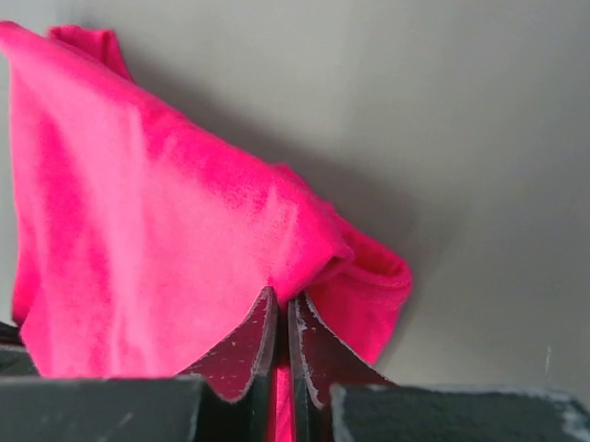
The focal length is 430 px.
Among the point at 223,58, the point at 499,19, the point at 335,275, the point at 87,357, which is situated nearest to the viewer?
the point at 499,19

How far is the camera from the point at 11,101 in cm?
24.5

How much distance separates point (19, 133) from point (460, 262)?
242 mm

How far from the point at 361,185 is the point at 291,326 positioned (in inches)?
2.69

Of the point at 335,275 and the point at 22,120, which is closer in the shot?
the point at 335,275

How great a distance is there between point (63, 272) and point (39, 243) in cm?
2.7

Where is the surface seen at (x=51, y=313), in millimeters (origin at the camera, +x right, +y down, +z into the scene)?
(-143, 54, 251)

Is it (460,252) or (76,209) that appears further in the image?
(76,209)

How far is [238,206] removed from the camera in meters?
0.16

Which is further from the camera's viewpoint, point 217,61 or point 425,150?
point 217,61

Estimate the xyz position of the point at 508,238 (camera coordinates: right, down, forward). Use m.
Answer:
(0.064, 0.005, 0.129)

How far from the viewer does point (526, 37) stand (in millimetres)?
120

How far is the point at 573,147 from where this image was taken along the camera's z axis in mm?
117

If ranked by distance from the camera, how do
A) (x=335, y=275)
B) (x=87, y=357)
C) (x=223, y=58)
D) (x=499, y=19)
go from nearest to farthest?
(x=499, y=19)
(x=335, y=275)
(x=223, y=58)
(x=87, y=357)

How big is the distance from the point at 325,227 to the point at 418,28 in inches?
2.71

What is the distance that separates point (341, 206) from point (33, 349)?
8.95 inches

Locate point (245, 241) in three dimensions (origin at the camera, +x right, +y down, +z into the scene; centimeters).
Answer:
(-1.8, 0.8, 15.7)

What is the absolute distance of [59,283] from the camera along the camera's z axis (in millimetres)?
243

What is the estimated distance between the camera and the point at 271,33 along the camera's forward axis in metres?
0.17

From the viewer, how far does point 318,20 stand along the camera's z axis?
6.19 inches

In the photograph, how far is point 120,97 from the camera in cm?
19.0

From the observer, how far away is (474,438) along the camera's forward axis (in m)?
0.03

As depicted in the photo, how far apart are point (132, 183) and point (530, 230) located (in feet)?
0.52
